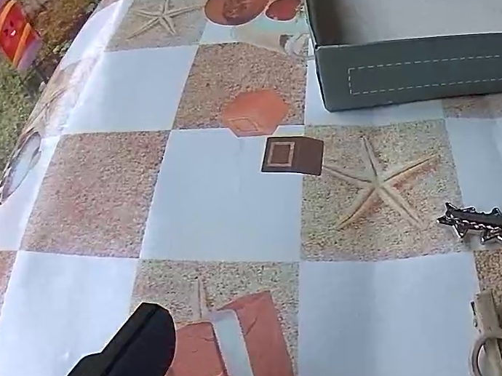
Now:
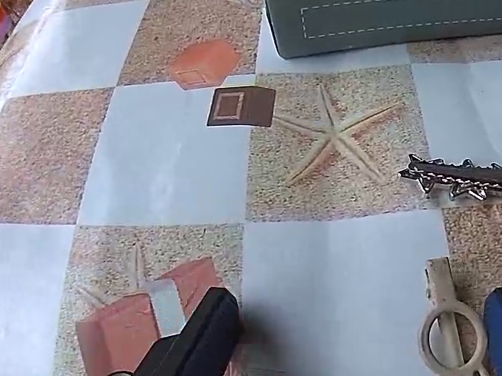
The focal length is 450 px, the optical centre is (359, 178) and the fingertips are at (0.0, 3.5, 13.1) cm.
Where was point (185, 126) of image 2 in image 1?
[241, 171]
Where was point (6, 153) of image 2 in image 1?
[64, 187]
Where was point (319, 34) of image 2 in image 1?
[362, 91]
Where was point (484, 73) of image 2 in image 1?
out of view
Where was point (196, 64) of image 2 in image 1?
[247, 112]
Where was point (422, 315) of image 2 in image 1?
[471, 342]
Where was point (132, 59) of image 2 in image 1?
[185, 104]
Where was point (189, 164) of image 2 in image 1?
[245, 206]
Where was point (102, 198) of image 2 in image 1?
[164, 235]
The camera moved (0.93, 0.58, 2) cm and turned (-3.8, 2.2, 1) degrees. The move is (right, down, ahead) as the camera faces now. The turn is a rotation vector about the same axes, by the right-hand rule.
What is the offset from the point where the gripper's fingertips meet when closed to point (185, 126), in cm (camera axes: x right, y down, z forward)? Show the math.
Match in image 1: (241, 171)
Lens distortion: too large to triangulate
Depth ~ 15.9 cm
Right of the camera ~ -6.5 cm
Down from the camera ~ -1.9 cm
Offset = (right, down, depth) - fingertips = (-6.5, -1.9, 15.9) - (0.0, 3.5, 13.1) = (-6.5, -5.4, 2.8) cm
Between the fingers? no
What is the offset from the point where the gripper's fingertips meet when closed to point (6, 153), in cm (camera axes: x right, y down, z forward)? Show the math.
Match in image 1: (64, 187)
Lens distortion: too large to triangulate
Depth ~ 14.9 cm
Right of the camera ~ -15.2 cm
Down from the camera ~ -1.1 cm
Offset = (right, down, depth) - fingertips = (-15.2, -1.1, 14.9) - (0.0, 3.5, 13.1) = (-15.2, -4.6, 1.8) cm
Between the fingers? no
